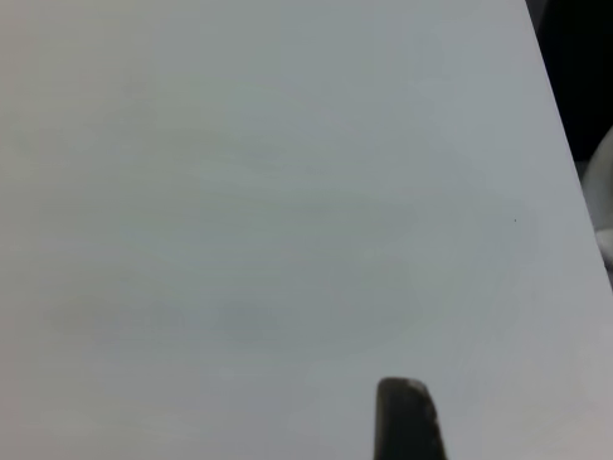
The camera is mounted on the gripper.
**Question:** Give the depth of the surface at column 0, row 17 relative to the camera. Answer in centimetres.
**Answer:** About 59.5 centimetres.

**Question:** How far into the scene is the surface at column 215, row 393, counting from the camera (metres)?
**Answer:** About 0.468 metres.

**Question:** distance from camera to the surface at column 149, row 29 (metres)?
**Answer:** About 0.606 metres.

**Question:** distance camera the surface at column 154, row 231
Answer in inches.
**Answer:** About 20.4 inches.

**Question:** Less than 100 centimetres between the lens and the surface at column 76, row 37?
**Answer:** Yes.

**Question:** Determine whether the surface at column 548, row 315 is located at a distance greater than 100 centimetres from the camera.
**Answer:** No.

